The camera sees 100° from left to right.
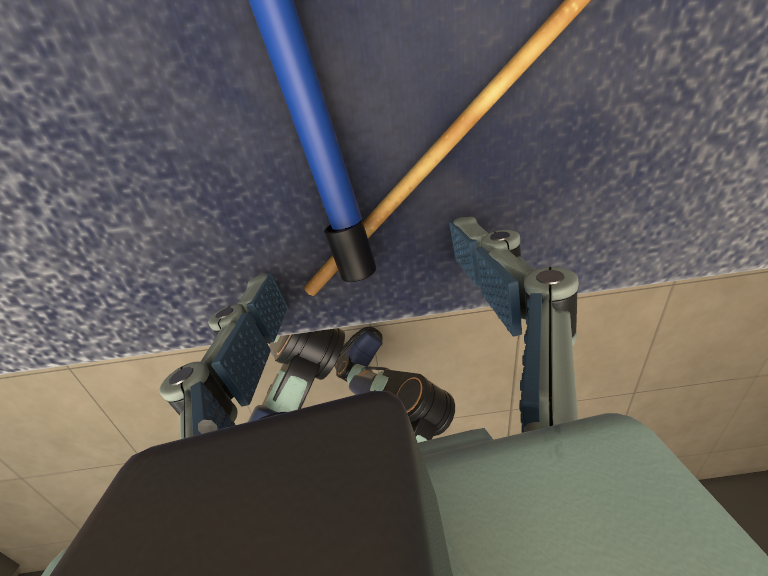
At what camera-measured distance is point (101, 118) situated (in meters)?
0.14

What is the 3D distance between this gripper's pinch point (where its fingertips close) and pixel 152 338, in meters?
0.14

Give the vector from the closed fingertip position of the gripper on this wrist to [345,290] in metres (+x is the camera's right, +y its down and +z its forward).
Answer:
(-0.013, 0.007, 0.020)

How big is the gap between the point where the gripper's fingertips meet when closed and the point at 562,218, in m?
0.11

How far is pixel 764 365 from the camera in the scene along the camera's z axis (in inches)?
50.20

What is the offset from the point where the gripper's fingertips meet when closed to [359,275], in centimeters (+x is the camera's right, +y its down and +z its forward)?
(-0.3, -0.1, -0.7)

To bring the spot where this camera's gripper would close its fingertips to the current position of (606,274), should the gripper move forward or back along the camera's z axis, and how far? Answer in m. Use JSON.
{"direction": "forward", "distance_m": 0.026}

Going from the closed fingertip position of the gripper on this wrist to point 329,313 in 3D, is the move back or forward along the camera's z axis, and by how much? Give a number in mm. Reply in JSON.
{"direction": "forward", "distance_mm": 27}

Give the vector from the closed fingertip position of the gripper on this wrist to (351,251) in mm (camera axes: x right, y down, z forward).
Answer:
(-6, -12, -14)

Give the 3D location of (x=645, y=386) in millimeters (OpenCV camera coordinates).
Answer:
(1041, 392, 1289)

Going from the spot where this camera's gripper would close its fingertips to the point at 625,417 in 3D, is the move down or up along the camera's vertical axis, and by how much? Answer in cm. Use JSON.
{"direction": "down", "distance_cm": 2.4}

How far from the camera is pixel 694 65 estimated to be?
14.7 centimetres

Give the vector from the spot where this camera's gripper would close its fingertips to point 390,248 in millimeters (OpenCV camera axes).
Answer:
(13, -16, 9)

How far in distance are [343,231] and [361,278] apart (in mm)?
26

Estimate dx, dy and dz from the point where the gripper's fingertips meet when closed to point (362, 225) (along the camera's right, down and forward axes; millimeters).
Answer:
(-1, -25, -12)

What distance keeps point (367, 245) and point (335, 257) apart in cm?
1.7

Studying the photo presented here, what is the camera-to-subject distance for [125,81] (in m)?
0.14

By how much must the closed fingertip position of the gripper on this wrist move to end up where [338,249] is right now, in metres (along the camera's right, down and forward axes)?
(-0.012, -0.013, -0.013)

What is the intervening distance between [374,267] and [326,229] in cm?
3.1

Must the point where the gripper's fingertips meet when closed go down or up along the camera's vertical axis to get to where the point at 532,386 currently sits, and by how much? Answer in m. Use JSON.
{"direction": "down", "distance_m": 0.028}
